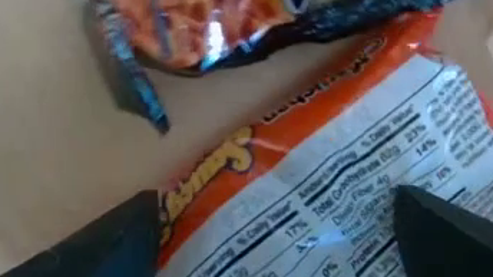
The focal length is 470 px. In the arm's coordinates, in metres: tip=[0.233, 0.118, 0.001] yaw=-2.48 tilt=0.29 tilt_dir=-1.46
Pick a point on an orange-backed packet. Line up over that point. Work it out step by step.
Orange-backed packet: at (381, 261)
Spot straight below the gripper: (280, 210)
Gap right in the image ≈ 0.021 m
Gap up in the image ≈ -0.010 m
Image right, in the arm's axes = (cos(yaw), sin(yaw)) = (cos(-2.48), sin(-2.48)) = (-0.789, -0.614)
Image up, in the arm's axes = (-sin(yaw), cos(yaw)) = (0.614, -0.789)
Move = gap right * image right + gap up * image up = 0.021 * (-0.789, -0.614) + (-0.010) * (0.614, -0.789) = (-0.023, -0.005) m
Goal = tip + move = (0.233, 0.118) + (-0.023, -0.005) = (0.210, 0.113) m
Distance to move = sqrt((-0.023)^2 + (-0.005)^2) = 0.024 m
Already lined up (within 0.02 m)? 0.024 >= 0.02, so no
